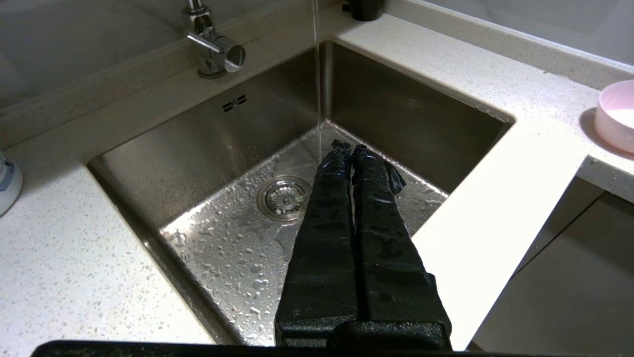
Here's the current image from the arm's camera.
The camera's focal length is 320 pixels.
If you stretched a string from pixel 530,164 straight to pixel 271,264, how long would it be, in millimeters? My estimate is 424mm.
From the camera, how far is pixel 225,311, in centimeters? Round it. Roughly 51cm from the viewpoint.
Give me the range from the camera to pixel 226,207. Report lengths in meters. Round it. Roughly 0.64m from the viewpoint.
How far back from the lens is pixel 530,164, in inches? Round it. I'd say 17in.
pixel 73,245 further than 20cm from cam Yes
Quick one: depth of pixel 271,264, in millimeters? Approximately 570mm.
